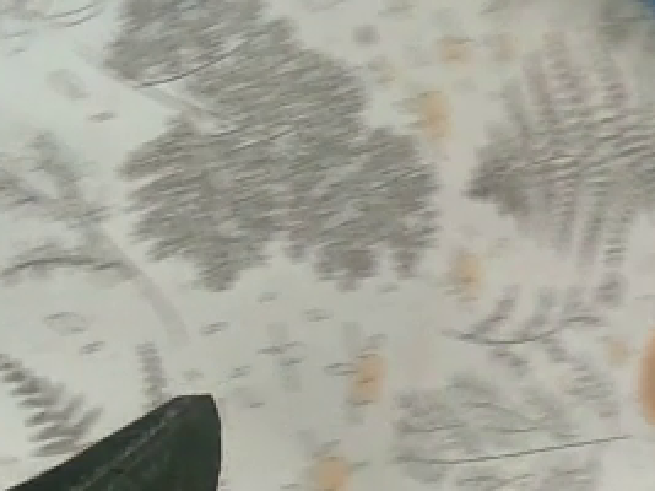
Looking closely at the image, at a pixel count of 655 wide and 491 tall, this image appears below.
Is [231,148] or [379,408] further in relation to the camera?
[379,408]

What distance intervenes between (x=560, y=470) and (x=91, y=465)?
1.002 feet

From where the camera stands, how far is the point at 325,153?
1.013ft

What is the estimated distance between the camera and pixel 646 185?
1.443 ft

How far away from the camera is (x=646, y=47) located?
44.3cm

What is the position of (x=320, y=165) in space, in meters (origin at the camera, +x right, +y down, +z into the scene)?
(-0.002, -0.025, 0.308)

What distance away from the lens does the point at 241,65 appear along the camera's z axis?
0.29 metres

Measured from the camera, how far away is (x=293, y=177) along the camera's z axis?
30.0 centimetres

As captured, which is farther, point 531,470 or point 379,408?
point 531,470

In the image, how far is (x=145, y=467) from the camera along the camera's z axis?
12.0 centimetres

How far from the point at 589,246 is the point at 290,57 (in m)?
0.17

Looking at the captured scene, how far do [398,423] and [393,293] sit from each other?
1.75 inches

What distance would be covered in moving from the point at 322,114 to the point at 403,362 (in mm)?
87

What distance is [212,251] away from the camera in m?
0.28

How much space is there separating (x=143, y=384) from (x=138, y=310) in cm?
2.0

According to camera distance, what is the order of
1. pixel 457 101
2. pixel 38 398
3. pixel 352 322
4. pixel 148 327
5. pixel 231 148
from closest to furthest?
pixel 38 398 < pixel 148 327 < pixel 231 148 < pixel 352 322 < pixel 457 101

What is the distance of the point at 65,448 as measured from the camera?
248mm

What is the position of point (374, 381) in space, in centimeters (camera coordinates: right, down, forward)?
(1.6, 4.5, 31.9)

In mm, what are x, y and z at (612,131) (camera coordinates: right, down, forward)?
(127, -51, 421)

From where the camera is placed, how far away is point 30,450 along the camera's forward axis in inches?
9.53

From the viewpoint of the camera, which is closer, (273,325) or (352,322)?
(273,325)

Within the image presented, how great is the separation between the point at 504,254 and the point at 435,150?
0.05m

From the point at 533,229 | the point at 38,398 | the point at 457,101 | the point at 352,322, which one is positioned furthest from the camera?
the point at 533,229
